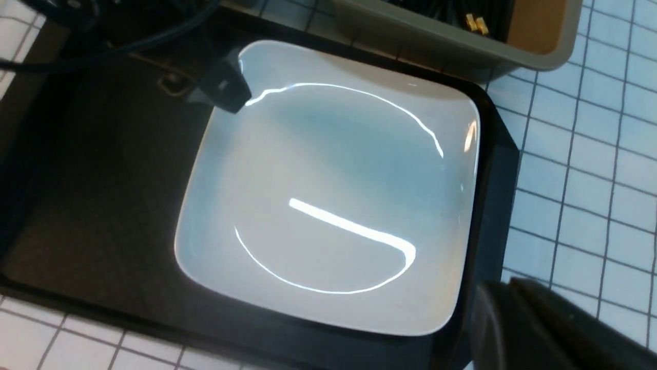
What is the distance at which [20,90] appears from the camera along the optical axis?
38.3cm

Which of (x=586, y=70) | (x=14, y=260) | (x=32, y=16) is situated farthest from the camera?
(x=586, y=70)

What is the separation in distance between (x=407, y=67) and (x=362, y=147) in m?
0.10

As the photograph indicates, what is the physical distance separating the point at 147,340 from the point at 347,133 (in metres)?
0.24

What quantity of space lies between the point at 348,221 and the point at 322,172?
5.0cm

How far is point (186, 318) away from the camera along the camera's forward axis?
0.37 m

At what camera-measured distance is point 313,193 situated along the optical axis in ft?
1.34

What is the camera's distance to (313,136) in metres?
0.42

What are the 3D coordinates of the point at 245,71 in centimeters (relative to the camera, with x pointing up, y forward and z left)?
(11.0, 42.0, 8.4)

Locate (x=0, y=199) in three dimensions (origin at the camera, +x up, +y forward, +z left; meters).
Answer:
(-0.005, 0.368, 0.266)

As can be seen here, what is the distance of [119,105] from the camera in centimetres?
41.5

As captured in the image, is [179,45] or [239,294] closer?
[179,45]

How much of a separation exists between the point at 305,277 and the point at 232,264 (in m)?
0.06

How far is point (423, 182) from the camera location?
0.42m

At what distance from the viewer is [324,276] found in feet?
1.28

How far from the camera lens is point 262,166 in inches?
16.18

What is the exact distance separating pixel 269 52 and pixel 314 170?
0.12m

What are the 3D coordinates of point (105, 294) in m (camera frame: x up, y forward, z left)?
(-0.080, 0.370, 0.183)

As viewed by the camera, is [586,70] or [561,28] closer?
[561,28]

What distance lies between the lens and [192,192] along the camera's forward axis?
0.39m

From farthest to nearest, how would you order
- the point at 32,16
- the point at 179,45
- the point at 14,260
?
the point at 32,16 → the point at 14,260 → the point at 179,45

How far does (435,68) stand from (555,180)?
0.16 m
